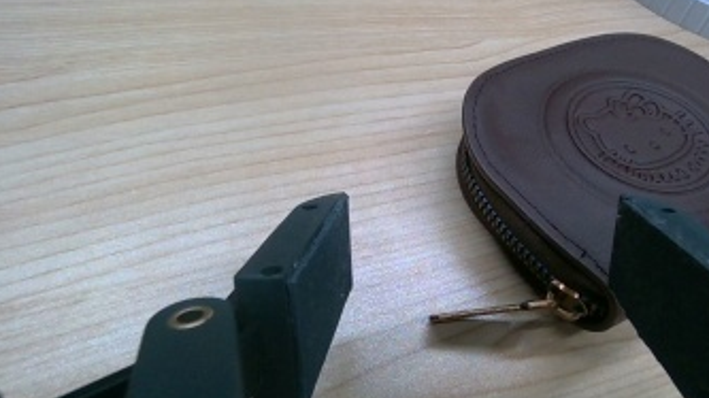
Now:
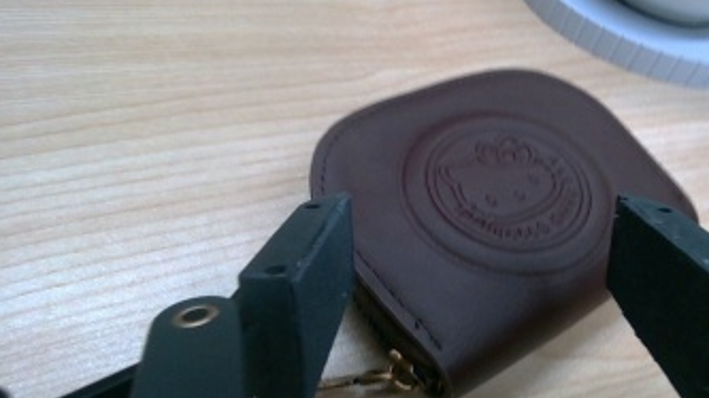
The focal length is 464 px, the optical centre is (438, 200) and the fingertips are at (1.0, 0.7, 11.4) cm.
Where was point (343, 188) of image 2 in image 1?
[493, 136]
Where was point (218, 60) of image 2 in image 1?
[337, 28]
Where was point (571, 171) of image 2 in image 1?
[700, 125]
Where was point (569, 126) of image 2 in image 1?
[690, 86]
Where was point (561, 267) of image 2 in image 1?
[705, 207]
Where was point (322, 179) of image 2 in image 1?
[474, 127]
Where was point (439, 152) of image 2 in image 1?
[574, 105]
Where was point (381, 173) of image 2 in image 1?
[525, 123]
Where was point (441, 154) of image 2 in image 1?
[577, 107]
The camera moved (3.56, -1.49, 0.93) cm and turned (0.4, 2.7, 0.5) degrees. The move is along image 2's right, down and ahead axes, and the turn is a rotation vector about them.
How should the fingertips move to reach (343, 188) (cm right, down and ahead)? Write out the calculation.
Same point in image 1: (493, 136)
Lens distortion: small
With the camera's turn undone = (493, 136) rotated by (-0.4, -2.7, -0.5) degrees = (470, 139)
Parallax in x = 470 - 343 = 127 px
Pixels from centre = 470 - 438 = 32 px
Depth = (focal length * move right - pixels from centre * move ahead) / parallax = (464 * 3.56 - 32 * 0.93) / 127 = (1651.84 - 29.76) / 127 = 1622.08 / 127 = 12.8 cm
Right of the camera = (x - centre x) * depth / focal length = (343 - 438) * 12.8 / 464 = -2.6 cm
Down from the camera = (y - centre y) * depth / focal length = (188 - 200) * 12.8 / 464 = -0.3 cm
From the fingertips = (right, down, depth) - fingertips = (-2.6, -0.3, 12.8) - (1.0, 0.7, 11.4) = (-3.6, -1.0, 1.4) cm
Between the fingers? no
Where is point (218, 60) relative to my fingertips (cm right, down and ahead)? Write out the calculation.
Same point in image 1: (337, 28)
Lens distortion: small
With the camera's turn undone = (337, 28) rotated by (-0.4, -2.7, -0.5) degrees = (313, 31)
Parallax in x = 313 - 218 = 95 px
Pixels from centre = 313 - 438 = -125 px
Depth = (focal length * move right - pixels from centre * move ahead) / parallax = (464 * 3.56 - (-125) * 0.93) / 95 = (1651.84 - (-116.25)) / 95 = 1768.09 / 95 = 18.6 cm
Right of the camera = (x - centre x) * depth / focal length = (218 - 438) * 18.6 / 464 = -8.8 cm
Down from the camera = (y - centre y) * depth / focal length = (60 - 200) * 18.6 / 464 = -5.6 cm
From the fingertips = (right, down, depth) - fingertips = (-8.8, -5.6, 18.6) - (1.0, 0.7, 11.4) = (-9.8, -6.3, 7.2) cm
Between the fingers? no
